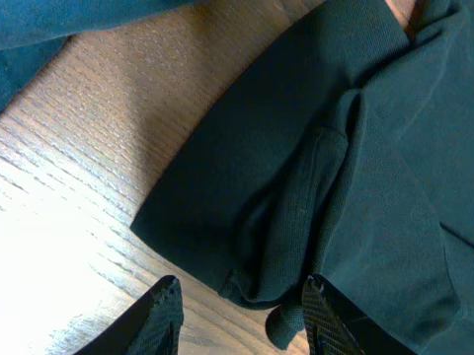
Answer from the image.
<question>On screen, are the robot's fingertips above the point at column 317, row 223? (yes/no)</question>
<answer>no</answer>
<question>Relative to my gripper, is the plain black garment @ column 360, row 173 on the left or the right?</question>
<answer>right</answer>
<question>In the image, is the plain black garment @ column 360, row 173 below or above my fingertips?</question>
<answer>above</answer>
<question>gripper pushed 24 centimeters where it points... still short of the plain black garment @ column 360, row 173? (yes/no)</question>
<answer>no</answer>
